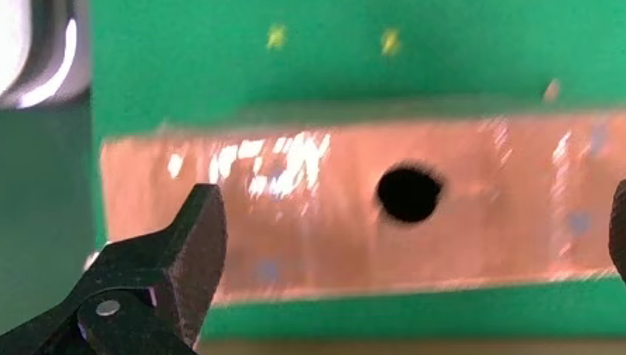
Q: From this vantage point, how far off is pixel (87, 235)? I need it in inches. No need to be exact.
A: approx. 18 in
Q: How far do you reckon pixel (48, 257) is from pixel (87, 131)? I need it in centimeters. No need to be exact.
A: approx. 10 cm
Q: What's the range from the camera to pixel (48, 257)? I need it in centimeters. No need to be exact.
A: approx. 46 cm
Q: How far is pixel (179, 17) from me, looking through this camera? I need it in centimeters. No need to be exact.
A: approx. 42 cm
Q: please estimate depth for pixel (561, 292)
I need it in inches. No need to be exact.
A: approx. 16 in
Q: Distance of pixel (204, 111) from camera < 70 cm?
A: yes
